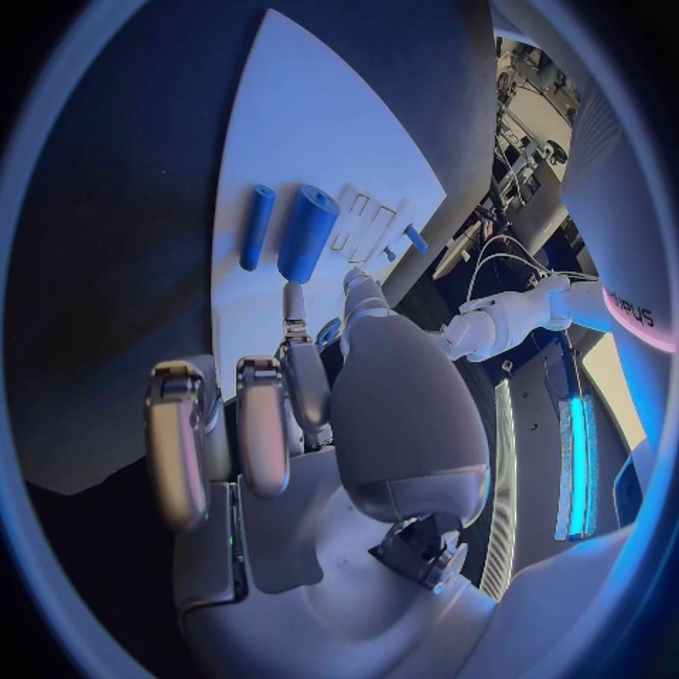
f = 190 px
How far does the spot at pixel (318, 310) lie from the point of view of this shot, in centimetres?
30.4 cm

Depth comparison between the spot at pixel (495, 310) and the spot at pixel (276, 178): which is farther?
The spot at pixel (495, 310)

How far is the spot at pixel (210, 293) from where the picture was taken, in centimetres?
13.5 cm

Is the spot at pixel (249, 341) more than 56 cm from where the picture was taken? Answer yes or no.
No

